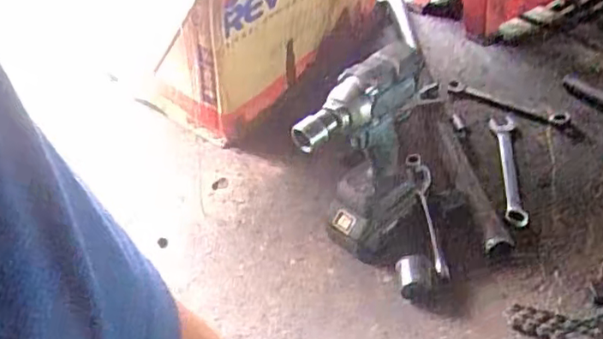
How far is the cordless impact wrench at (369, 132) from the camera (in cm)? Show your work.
Opposite edges: (383, 46), (367, 253)
True span across the line of sight ≈ 26.2 cm
Apparent span = sqrt((383 - 367)^2 + (253 - 46)^2) = 208 px
Focal length ≈ 640 px
Distance from the camera = focal length * true span / apparent span = 640 * 26.2 / 208 = 80.6 cm
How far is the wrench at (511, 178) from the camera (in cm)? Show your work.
Opposite edges: (504, 118), (524, 227)
True span across the line of sight ≈ 16.3 cm
Apparent span = sqrt((524 - 504)^2 + (227 - 118)^2) = 111 px
Distance from the camera = focal length * true span / apparent span = 640 * 16.3 / 111 = 94.0 cm
